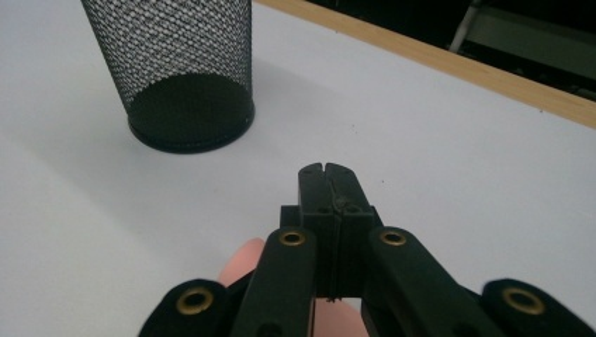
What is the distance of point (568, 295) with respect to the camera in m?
0.146

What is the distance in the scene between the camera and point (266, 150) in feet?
0.641

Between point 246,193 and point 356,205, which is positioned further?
point 246,193

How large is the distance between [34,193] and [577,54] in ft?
5.641

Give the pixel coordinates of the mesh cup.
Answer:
(179, 69)

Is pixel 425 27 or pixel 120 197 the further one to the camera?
pixel 425 27

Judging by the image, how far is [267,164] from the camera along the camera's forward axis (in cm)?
18.7

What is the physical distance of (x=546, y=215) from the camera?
179mm

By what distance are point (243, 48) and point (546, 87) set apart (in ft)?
1.092

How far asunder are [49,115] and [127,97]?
0.074 metres

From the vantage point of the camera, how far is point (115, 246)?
0.143 metres

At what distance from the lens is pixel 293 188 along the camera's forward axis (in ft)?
0.578

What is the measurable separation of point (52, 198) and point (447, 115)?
0.870 ft

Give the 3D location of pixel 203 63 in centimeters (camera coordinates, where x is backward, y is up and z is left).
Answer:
(-15.2, 5.2, 4.7)

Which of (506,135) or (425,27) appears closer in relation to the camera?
(506,135)

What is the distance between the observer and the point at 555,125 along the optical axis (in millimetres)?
242

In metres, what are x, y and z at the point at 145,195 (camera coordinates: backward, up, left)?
(-0.164, -0.015, 0.082)

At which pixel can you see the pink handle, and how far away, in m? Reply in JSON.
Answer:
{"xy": [242, 264], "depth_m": 0.123}

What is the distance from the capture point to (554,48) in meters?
1.253
